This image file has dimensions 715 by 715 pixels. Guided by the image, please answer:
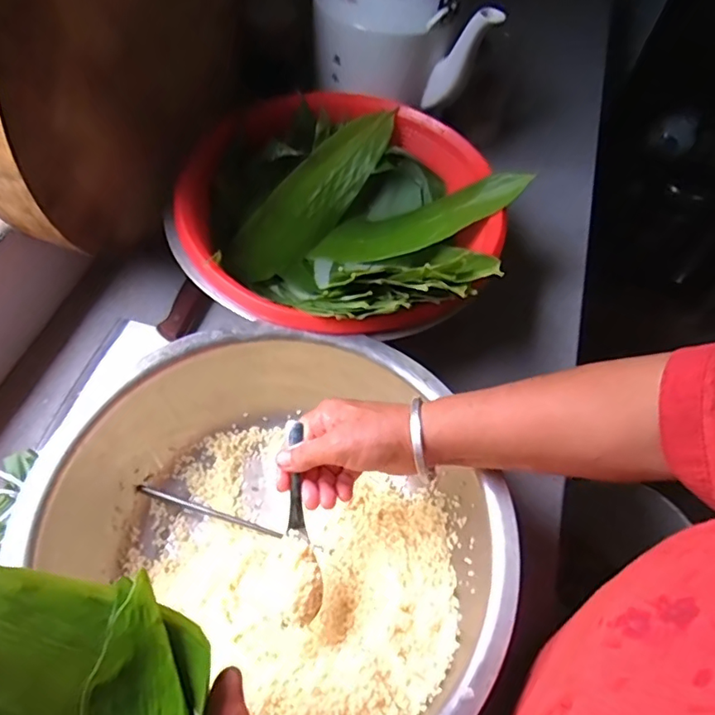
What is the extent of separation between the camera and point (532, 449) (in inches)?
15.07

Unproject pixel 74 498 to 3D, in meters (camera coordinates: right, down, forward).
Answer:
(-0.227, 0.113, 0.447)

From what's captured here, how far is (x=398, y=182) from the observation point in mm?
686

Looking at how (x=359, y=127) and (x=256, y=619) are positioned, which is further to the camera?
(x=359, y=127)

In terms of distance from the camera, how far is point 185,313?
61.7cm

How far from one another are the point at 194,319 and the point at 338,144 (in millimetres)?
266

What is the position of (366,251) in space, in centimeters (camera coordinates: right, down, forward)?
(1.0, -12.3, 65.2)

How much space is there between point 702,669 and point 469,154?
1.808ft

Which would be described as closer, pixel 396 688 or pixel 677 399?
pixel 677 399

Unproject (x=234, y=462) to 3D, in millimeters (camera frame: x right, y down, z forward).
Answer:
(-121, 103, 548)

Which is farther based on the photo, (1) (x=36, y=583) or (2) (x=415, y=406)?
(2) (x=415, y=406)

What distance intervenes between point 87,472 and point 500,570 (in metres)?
0.335

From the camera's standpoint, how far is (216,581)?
1.554 feet

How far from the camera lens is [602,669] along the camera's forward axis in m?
0.245

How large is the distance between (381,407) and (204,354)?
7.21 inches

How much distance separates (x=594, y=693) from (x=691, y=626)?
2.08 inches

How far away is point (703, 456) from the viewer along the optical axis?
13.24 inches

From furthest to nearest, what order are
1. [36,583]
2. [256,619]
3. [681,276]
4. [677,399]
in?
[681,276] → [256,619] → [677,399] → [36,583]

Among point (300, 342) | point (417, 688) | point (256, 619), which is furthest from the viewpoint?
point (300, 342)

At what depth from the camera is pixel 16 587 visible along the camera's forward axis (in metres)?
0.277

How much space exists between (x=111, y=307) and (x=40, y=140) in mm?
234

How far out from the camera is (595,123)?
85.3 centimetres

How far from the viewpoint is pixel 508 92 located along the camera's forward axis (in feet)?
2.727
